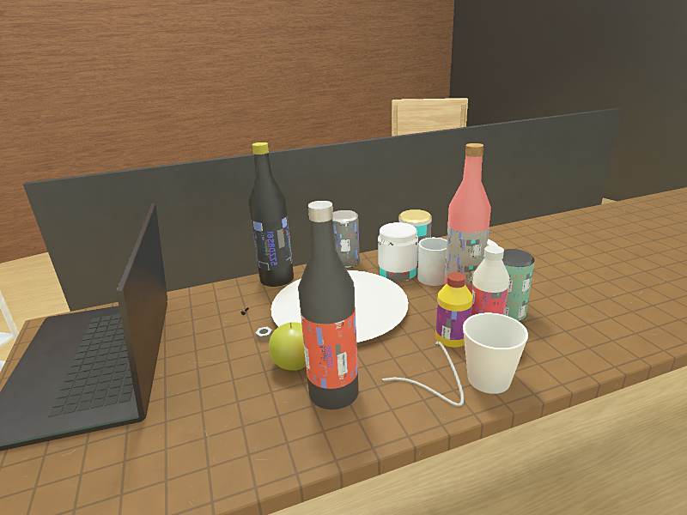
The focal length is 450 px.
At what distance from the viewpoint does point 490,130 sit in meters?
1.47

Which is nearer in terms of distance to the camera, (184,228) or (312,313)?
(312,313)

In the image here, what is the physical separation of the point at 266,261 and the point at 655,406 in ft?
4.84

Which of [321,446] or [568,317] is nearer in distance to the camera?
[321,446]

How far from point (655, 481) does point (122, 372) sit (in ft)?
4.82

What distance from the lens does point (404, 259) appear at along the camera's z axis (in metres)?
0.95

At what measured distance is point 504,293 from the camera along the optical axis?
0.75 meters

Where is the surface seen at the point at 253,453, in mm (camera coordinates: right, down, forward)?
(-118, 258, 597)

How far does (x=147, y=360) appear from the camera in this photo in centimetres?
69.2

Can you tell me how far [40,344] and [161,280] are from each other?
231 mm

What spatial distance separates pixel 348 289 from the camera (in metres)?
0.59

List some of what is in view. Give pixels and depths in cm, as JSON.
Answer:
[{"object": "can", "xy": [347, 237], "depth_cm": 101.2}, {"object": "mug", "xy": [432, 261], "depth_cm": 93.8}, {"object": "bottle", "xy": [490, 283], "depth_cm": 74.1}, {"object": "cup", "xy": [489, 360], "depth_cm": 63.8}]

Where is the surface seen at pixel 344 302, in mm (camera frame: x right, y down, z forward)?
(2, 58, 589)

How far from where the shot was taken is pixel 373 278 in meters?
0.98

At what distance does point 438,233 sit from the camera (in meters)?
1.56

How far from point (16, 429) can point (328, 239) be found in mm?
518

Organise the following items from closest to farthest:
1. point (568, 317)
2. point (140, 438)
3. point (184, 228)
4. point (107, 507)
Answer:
point (107, 507), point (140, 438), point (568, 317), point (184, 228)

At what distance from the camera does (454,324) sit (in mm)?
755
